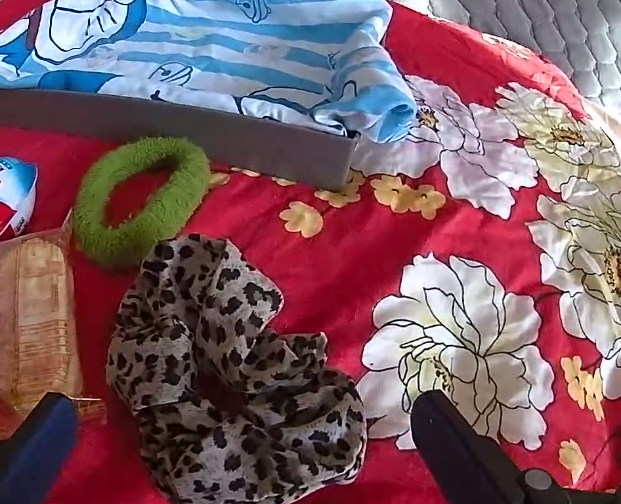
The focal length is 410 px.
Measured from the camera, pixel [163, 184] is 20.3 cm away.
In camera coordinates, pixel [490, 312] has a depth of 17.7 cm.
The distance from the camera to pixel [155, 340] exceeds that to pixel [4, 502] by 7.2 cm.
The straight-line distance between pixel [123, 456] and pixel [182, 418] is 3.4 cm.
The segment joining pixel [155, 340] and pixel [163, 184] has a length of 10.8 cm.
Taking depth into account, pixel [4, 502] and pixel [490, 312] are 19.4 cm apart.
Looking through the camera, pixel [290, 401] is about 11.8 cm away.
